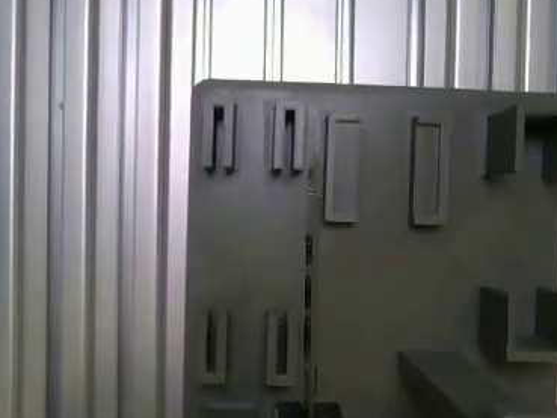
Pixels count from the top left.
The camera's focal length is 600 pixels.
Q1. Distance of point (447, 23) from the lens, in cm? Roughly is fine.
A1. I'd estimate 34cm.

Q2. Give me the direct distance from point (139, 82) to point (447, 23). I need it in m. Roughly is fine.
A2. I get 0.18m.

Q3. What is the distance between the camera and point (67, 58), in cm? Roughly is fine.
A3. Roughly 33cm from the viewpoint.

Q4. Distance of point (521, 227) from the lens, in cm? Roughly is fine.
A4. Somewhere near 33cm.

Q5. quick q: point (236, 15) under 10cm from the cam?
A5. no

